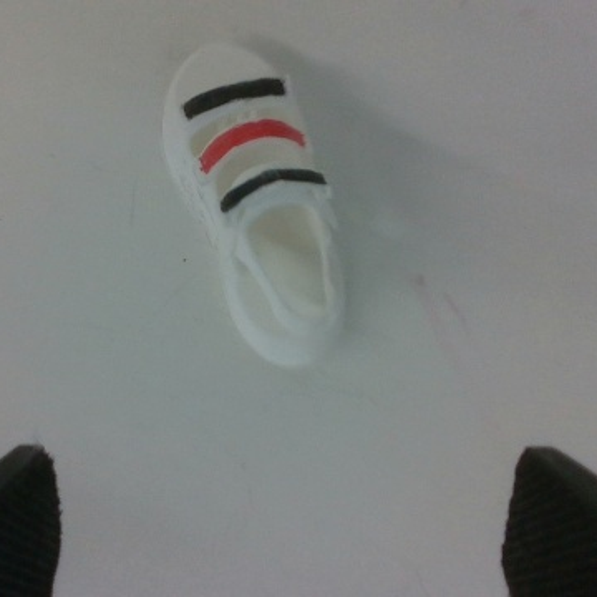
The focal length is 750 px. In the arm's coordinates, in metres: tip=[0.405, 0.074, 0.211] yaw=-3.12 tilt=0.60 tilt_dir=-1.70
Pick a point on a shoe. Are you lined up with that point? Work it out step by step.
Shoe: at (259, 198)
Spot straight below the gripper: (213, 493)
Error right in the picture ≈ 0.013 m
Error up in the picture ≈ 0.108 m
Picture right, in the arm's axes = (cos(yaw), sin(yaw)) = (cos(-3.12), sin(-3.12)) = (-1.000, -0.022)
Picture up, in the arm's axes = (-sin(yaw), cos(yaw)) = (0.022, -1.000)
Move = error right × picture right + error up × picture up = 0.013 × (-1.000, -0.022) + 0.108 × (0.022, -1.000) = (-0.011, -0.108) m
Goal = tip + move = (0.405, 0.074) + (-0.011, -0.108) = (0.394, -0.034) m
Distance to move = √((-0.011)² + (-0.108)²) = 0.109 m
Lined up (within 0.02 m)? 0.109 ≥ 0.02, so no
